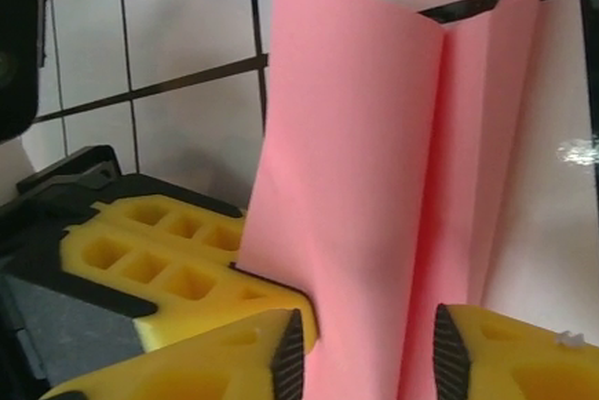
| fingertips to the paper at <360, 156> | 3.4cm |
